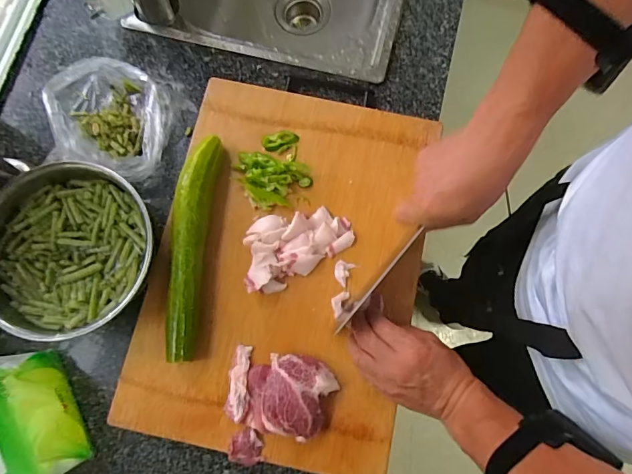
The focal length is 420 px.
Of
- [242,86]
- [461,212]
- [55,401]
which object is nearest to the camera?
[461,212]

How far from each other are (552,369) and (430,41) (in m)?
0.456

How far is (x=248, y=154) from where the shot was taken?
52.6 cm

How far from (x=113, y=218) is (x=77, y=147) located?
0.335 feet

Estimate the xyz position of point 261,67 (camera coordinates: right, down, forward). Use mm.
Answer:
(-76, -237, 592)

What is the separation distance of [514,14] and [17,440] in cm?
177.8

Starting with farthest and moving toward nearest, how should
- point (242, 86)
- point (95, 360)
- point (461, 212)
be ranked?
1. point (242, 86)
2. point (95, 360)
3. point (461, 212)

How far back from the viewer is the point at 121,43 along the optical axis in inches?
23.85

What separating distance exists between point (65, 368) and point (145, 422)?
121mm

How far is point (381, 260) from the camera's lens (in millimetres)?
517

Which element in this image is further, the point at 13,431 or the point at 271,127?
the point at 271,127

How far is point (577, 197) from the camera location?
34.6 cm

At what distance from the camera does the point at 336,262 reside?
51.0 centimetres

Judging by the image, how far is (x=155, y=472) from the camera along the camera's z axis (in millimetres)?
479

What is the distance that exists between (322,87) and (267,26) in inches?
14.18

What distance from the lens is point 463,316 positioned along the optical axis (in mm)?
1205

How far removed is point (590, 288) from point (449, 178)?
15.5 centimetres

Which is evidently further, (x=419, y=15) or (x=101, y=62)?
(x=419, y=15)

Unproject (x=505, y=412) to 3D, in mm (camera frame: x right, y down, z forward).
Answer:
(172, 159, 384)

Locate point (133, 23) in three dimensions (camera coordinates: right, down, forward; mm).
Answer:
(-261, -306, 606)

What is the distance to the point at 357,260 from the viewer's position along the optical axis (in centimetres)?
51.3

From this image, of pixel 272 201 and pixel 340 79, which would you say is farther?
pixel 340 79

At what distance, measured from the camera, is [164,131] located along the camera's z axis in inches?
22.58
